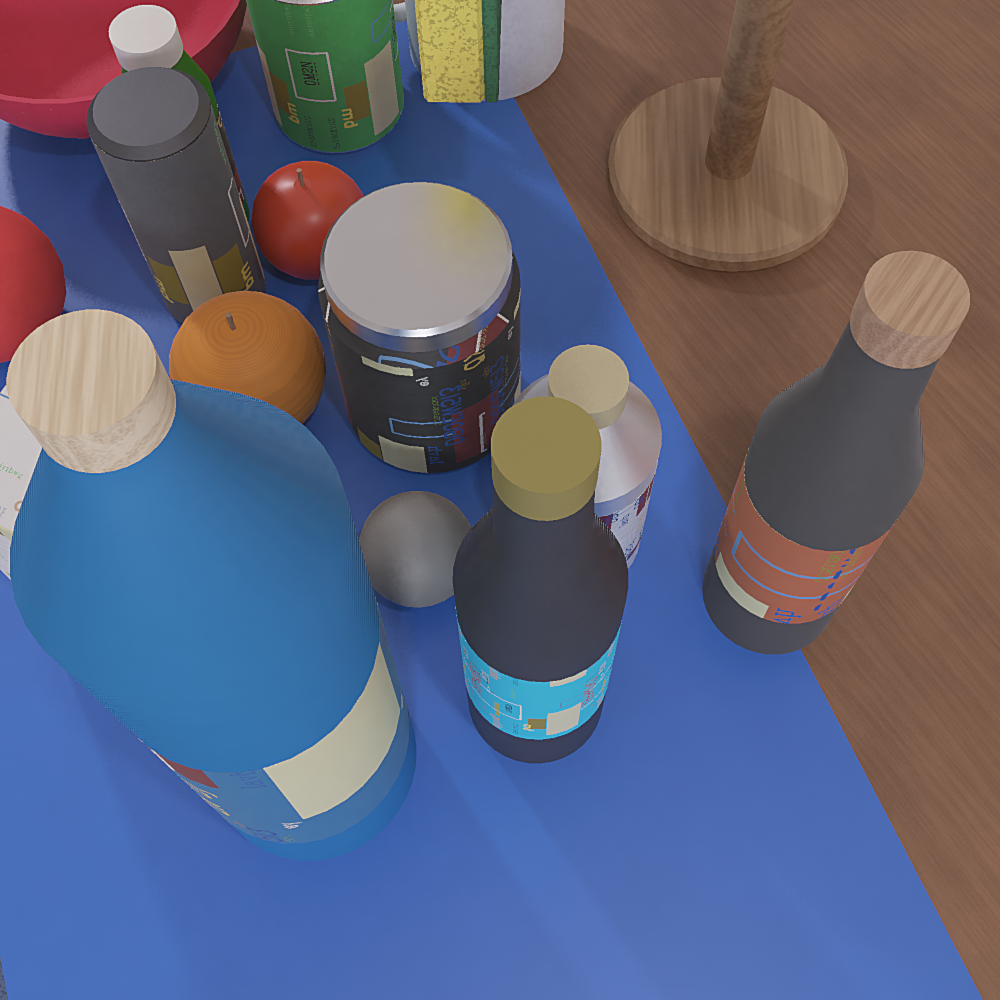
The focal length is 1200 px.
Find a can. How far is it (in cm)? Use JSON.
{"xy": [175, 186], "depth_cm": 52.0}
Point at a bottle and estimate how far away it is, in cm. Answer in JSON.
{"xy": [207, 588], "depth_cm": 27.8}
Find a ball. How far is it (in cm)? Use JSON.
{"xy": [413, 547], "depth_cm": 51.0}
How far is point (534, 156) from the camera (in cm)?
66.9
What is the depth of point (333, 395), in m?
0.602
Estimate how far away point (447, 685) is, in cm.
53.4
